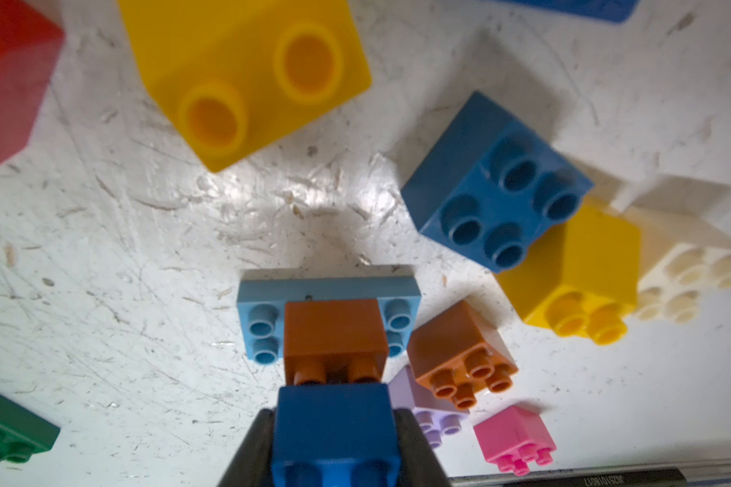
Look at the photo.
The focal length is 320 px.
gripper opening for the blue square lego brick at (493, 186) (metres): 0.036
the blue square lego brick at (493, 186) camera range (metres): 0.073
